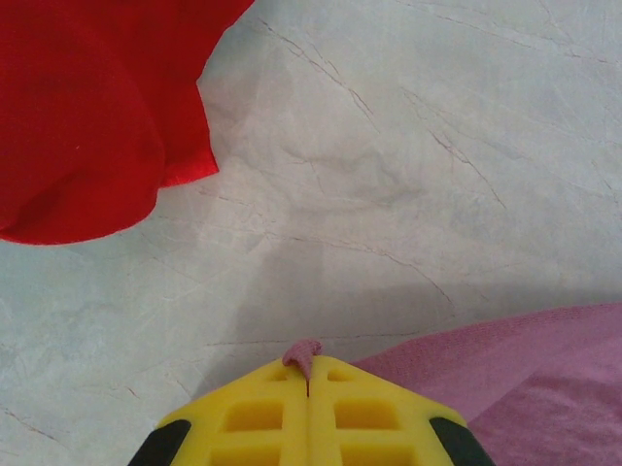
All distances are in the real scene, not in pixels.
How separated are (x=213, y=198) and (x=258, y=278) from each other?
43 mm

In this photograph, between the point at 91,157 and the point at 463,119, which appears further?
the point at 463,119

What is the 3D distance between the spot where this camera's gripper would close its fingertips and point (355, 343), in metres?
0.090

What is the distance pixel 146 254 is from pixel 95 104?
0.304 ft

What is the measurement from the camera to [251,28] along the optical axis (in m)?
0.187

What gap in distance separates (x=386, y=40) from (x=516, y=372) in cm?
17.2

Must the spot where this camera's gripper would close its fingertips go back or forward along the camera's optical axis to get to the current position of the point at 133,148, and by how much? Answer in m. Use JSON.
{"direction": "forward", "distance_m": 0.033}

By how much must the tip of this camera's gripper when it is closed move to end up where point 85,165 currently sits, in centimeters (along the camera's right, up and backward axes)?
(-6.5, 5.5, -1.8)

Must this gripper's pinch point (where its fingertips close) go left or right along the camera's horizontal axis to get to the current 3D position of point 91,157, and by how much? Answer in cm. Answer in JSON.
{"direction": "left", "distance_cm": 6.3}

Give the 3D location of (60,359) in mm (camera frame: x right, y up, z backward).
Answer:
(-112, -58, -173)

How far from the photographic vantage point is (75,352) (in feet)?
0.570

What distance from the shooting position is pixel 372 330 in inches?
7.06

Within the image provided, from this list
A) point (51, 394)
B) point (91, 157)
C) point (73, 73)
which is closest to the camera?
point (73, 73)

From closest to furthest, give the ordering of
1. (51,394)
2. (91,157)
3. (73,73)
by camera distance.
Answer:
(73,73) < (91,157) < (51,394)

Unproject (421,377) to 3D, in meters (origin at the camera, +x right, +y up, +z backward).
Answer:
(0.053, -0.065, -0.172)

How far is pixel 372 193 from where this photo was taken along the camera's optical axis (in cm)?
18.4

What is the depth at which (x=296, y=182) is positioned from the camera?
18.3 centimetres

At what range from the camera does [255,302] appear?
0.178 meters

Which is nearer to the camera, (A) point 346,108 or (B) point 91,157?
(B) point 91,157

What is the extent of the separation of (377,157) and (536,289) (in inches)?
3.96

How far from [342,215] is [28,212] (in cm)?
12.4

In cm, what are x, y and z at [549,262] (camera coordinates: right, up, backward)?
(11.9, -1.4, -18.5)

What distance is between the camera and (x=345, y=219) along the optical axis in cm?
18.3

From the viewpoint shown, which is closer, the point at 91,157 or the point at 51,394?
the point at 91,157

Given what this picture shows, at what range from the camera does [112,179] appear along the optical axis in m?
0.122

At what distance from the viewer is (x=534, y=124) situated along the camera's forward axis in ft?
0.622
